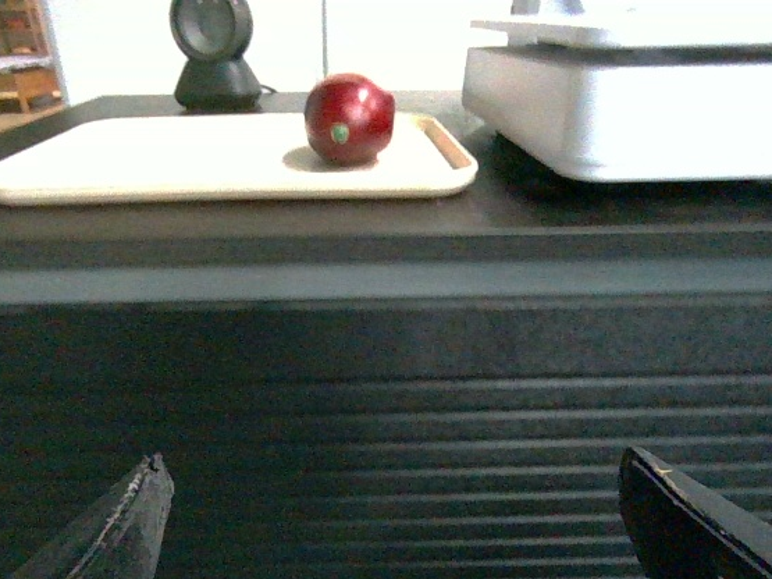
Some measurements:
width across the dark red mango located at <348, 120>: 0.060 meters
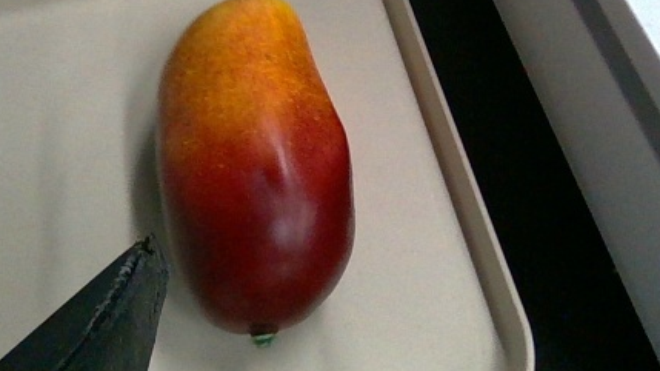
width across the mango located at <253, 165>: 0.057 meters
